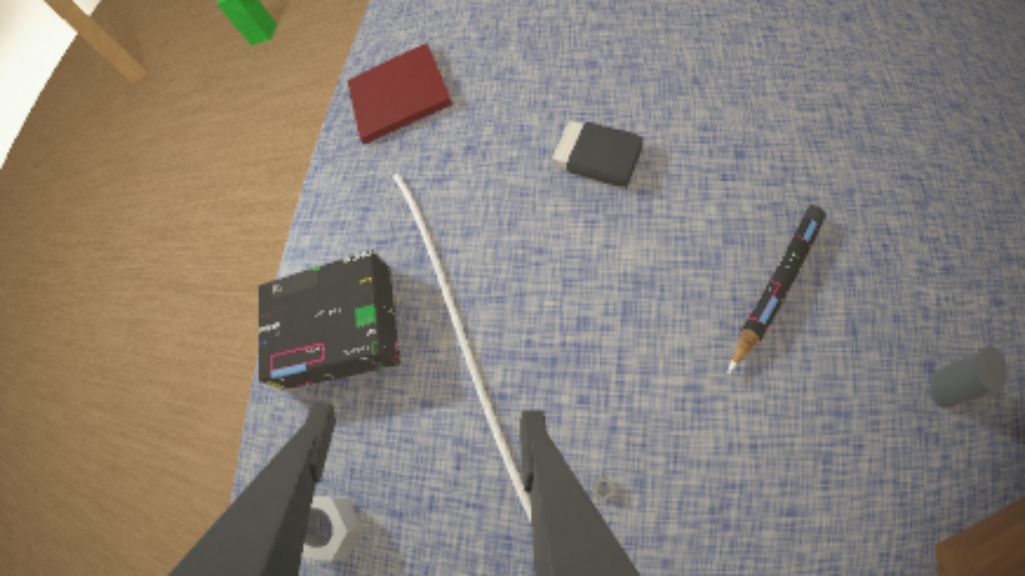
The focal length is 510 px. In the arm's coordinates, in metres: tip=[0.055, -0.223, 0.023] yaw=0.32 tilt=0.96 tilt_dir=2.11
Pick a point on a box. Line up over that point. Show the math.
Box: pixel (327, 323)
Where the gripper would land if lowered straight down: (508, 445)
Offset right in the picture ≈ -0.089 m
Offset up in the picture ≈ 0.058 m
Picture right, in the arm's axes = (cos(yaw), sin(yaw)) = (cos(0.32), sin(0.32)) = (0.949, 0.315)
Picture up, in the arm's axes = (-sin(yaw), cos(yaw)) = (-0.315, 0.949)
Move = offset right × picture right + offset up × picture up = -0.089 × (0.949, 0.315) + 0.058 × (-0.315, 0.949) = (-0.103, 0.027) m
Target = tip + move = (0.055, -0.223) + (-0.103, 0.027) = (-0.048, -0.196) m
Length of the move = √((-0.103)² + 0.027²) = 0.106 m
Lined up before the move (within 0.02 m)? 0.106 ≥ 0.02, so no
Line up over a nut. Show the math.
Nut: pixel (344, 530)
Where the gripper would land if lowered straight down: (508, 445)
Offset right in the picture ≈ -0.075 m
Offset up in the picture ≈ -0.045 m
Picture right, in the arm's axes = (cos(yaw), sin(yaw)) = (cos(0.32), sin(0.32)) = (0.949, 0.315)
Picture up, in the arm's axes = (-sin(yaw), cos(yaw)) = (-0.315, 0.949)
Move = offset right × picture right + offset up × picture up = -0.075 × (0.949, 0.315) + (-0.045) × (-0.315, 0.949) = (-0.057, -0.066) m
Target = tip + move = (0.055, -0.223) + (-0.057, -0.066) = (-0.002, -0.289) m
Length of the move = √((-0.057)² + (-0.066)²) = 0.087 m
Lined up before the move (within 0.02 m)? 0.087 ≥ 0.02, so no
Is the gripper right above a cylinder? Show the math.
Cylinder: pixel (969, 377)
Where the gripper would land if lowered straight down: (508, 445)
Offset right in the picture ≈ 0.218 m
Offset up in the picture ≈ 0.007 m
Picture right, in the arm's axes = (cos(yaw), sin(yaw)) = (cos(0.32), sin(0.32)) = (0.949, 0.315)
Picture up, in the arm's axes = (-sin(yaw), cos(yaw)) = (-0.315, 0.949)
Move = offset right × picture right + offset up × picture up = 0.218 × (0.949, 0.315) + 0.007 × (-0.315, 0.949) = (0.205, 0.075) m
Target = tip + move = (0.055, -0.223) + (0.205, 0.075) = (0.260, -0.148) m
Length of the move = √(0.205² + 0.075²) = 0.218 m
Lined up (within 0.02 m)? 0.218 ≥ 0.02, so no
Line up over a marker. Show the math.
Marker: pixel (779, 283)
Where the gripper would land if lowered straight down: (508, 445)
Offset right in the picture ≈ 0.134 m
Offset up in the picture ≈ 0.067 m
Picture right, in the arm's axes = (cos(yaw), sin(yaw)) = (cos(0.32), sin(0.32)) = (0.949, 0.315)
Picture up, in the arm's axes = (-sin(yaw), cos(yaw)) = (-0.315, 0.949)
Move = offset right × picture right + offset up × picture up = 0.134 × (0.949, 0.315) + 0.067 × (-0.315, 0.949) = (0.106, 0.106) m
Target = tip + move = (0.055, -0.223) + (0.106, 0.106) = (0.161, -0.117) m
Length of the move = √(0.106² + 0.106²) = 0.150 m
Lined up before the move (within 0.02 m)? 0.150 ≥ 0.02, so no
